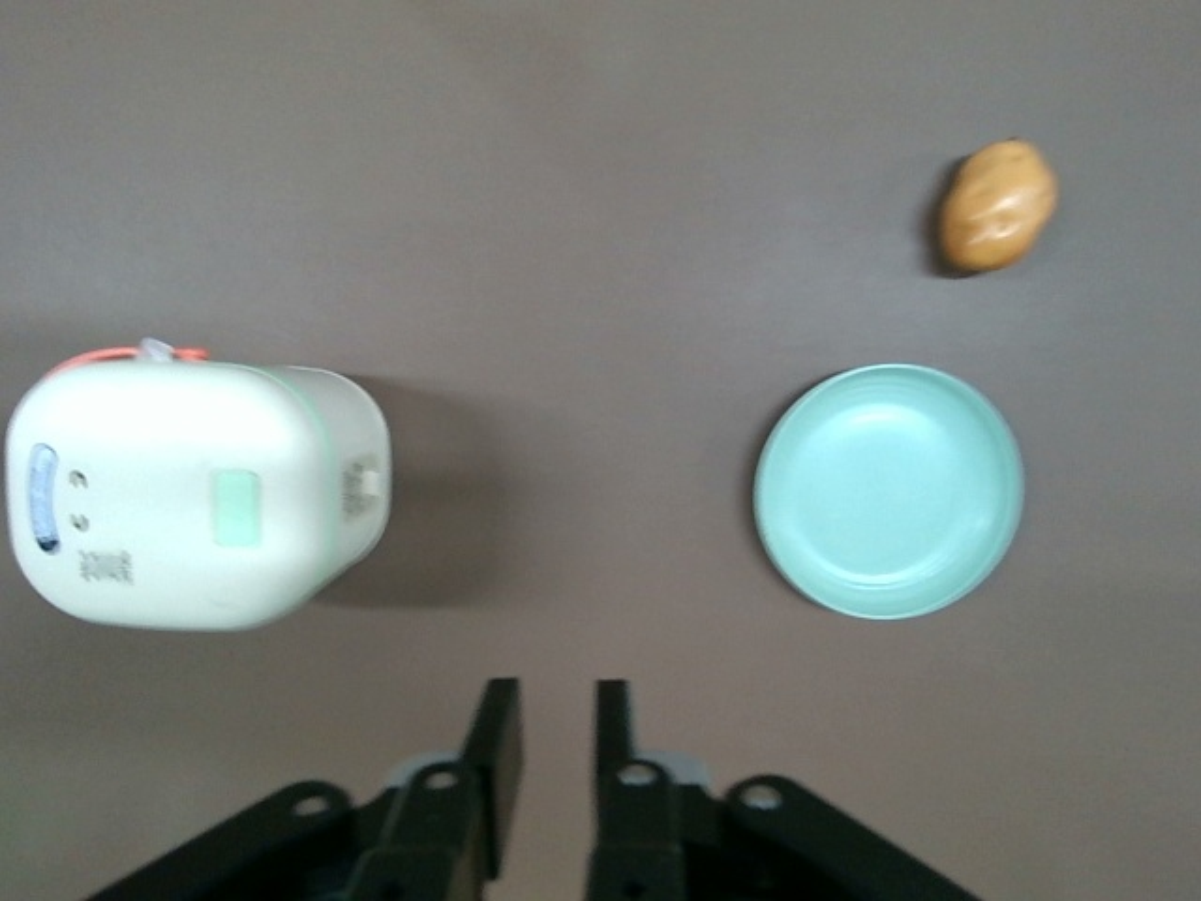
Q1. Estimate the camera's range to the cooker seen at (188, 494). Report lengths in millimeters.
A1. approximately 407 millimeters

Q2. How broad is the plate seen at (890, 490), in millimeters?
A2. approximately 207 millimeters

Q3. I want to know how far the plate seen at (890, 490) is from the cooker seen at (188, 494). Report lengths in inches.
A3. approximately 19.1 inches

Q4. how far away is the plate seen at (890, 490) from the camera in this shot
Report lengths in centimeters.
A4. approximately 56.5 centimeters

